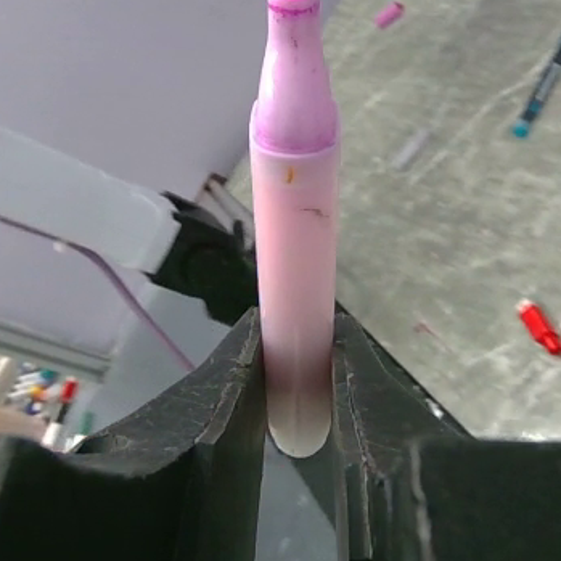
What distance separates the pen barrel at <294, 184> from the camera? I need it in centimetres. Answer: 10 centimetres.
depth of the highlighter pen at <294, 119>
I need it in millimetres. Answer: Roughly 92 millimetres from the viewpoint.
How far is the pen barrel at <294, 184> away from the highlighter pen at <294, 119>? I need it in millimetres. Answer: Close to 11 millimetres.
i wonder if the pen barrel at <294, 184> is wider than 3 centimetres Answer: nope
